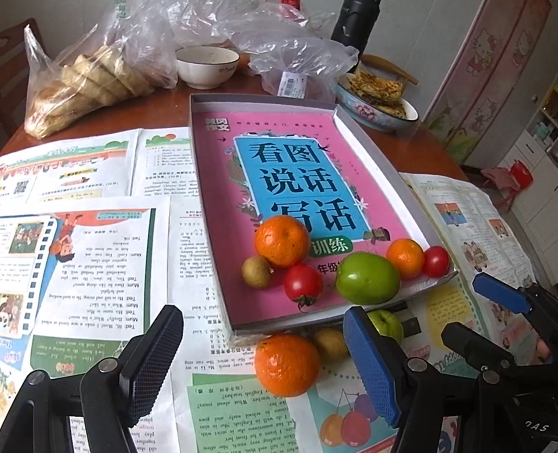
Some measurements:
Of the pair the spot at pixel (365, 125) and the spot at pixel (342, 16), the one farther out is the spot at pixel (342, 16).
From the camera's viewpoint, the closer of the spot at pixel (460, 114) and the spot at pixel (370, 158) is the spot at pixel (370, 158).
The spot at pixel (293, 325) is at a depth of 0.16 metres.
The depth of the spot at pixel (465, 93) is 1.41 metres.
distance from the spot at pixel (370, 158) to the spot at pixel (465, 93) is roughly 1.80 metres
The distance between the lens and the spot at pixel (405, 39) is 1.08 metres.
